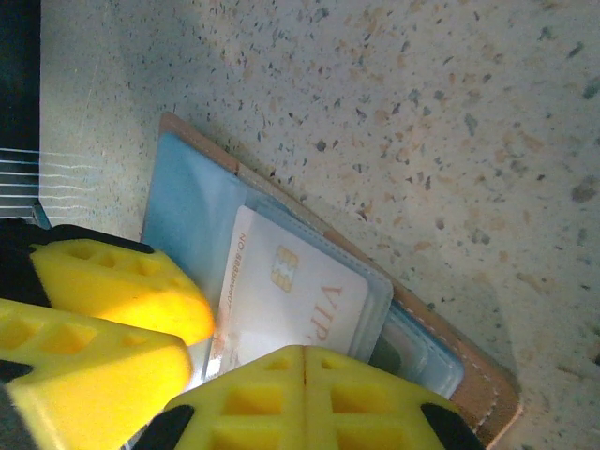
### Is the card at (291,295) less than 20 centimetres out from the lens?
yep

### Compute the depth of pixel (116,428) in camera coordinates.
Approximately 9.2 centimetres.

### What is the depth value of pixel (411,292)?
Approximately 8.4 centimetres.

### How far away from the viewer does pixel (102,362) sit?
I'd say 8.9 centimetres.

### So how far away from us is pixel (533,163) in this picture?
The depth is 6.5 centimetres.

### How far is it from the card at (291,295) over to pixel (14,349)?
That's roughly 6.7 centimetres.

